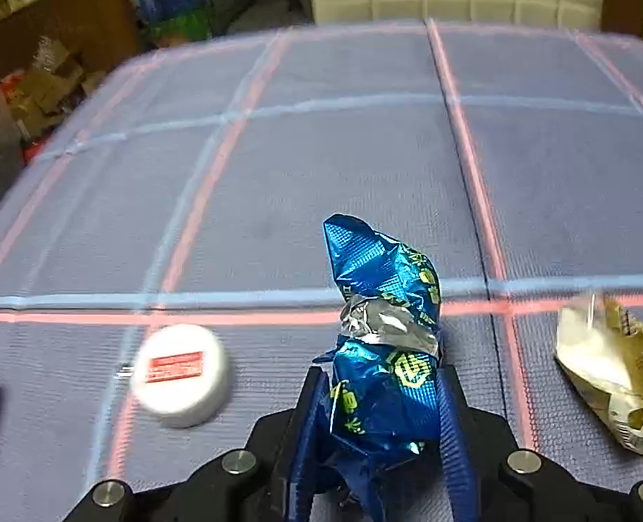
The red label at 180,373 — depth? Tell me briefly.
=> About 15.1 cm.
what is distance of the point at 443,480 to the camera
Tell me briefly.
=> About 12.2 cm from the camera.
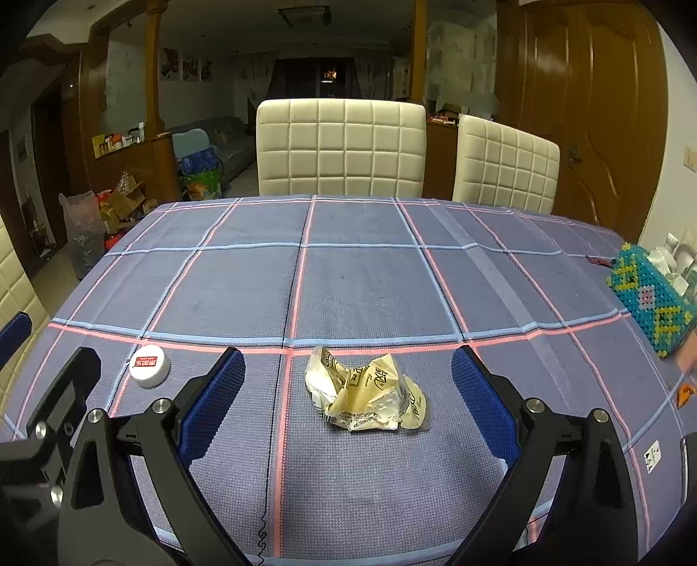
The cap at 151,365 — depth? Tell me briefly.
=> About 17.1 cm.
what is distance of the point at 321,82 to the camera
Tell me briefly.
=> About 453.3 cm from the camera.
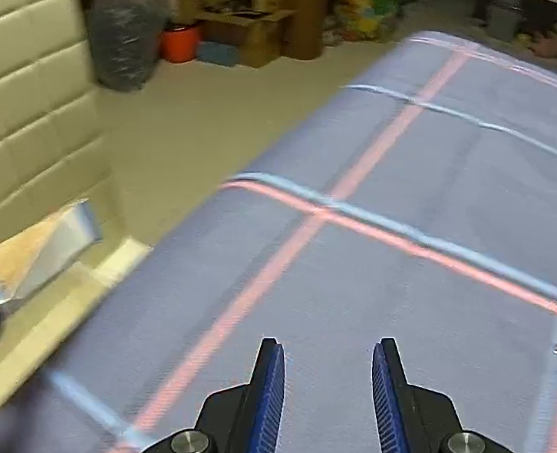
The purple checked tablecloth at 483,228 — depth? Tell me briefly.
=> About 26.9 cm.
what is distance of the point at 391,137 to the camera
Tell me briefly.
=> About 34.1 cm from the camera.
